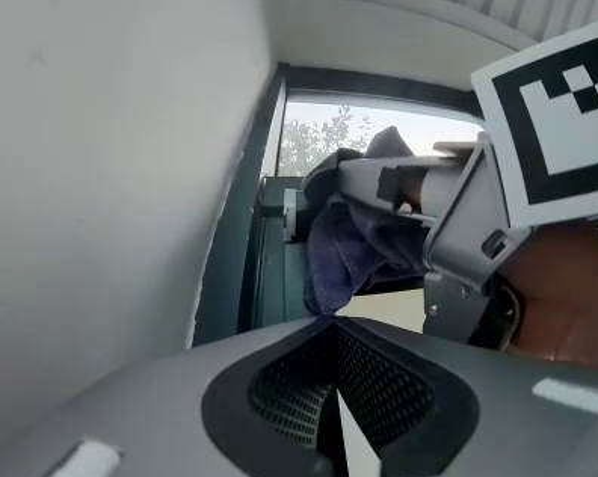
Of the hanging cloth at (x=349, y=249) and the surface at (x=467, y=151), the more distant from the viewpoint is the hanging cloth at (x=349, y=249).
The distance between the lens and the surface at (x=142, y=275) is 0.106 metres.
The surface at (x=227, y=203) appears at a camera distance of 0.234 metres.
